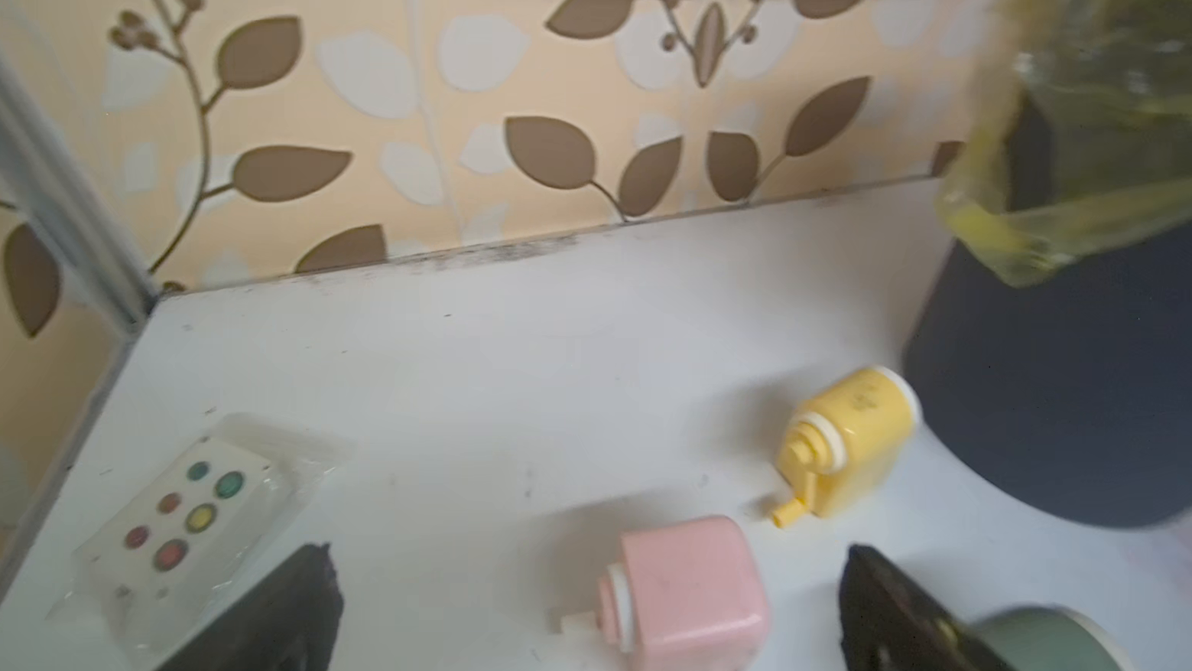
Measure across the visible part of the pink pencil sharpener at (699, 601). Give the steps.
Actual span ~ 8.0 cm
Edge pixels: (596, 624), (762, 588)
Span in pixels = sqrt((762 - 596)**2 + (624 - 588)**2) = 170 px
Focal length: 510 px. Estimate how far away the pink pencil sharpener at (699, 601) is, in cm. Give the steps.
Distance = focal length * actual span / span in pixels = 510 * 8.0 / 170 = 24.0 cm
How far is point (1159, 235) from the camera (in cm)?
22.9
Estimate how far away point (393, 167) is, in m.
0.507
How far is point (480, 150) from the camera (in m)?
0.517
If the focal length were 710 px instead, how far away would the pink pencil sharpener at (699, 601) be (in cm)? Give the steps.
Distance = focal length * actual span / span in pixels = 710 * 8.0 / 170 = 33.4 cm
